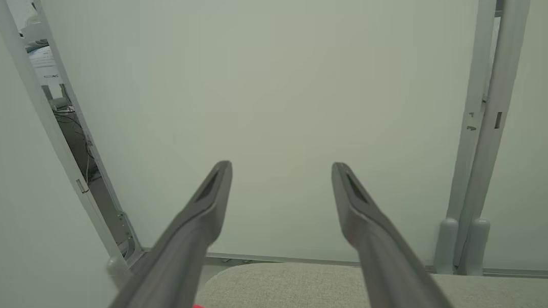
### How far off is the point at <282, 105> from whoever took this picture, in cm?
57.2 cm

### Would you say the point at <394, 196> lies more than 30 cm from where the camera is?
Yes

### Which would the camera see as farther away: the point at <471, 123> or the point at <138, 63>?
The point at <138, 63>

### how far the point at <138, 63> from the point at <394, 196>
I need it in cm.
70.5 cm

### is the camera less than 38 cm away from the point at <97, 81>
No

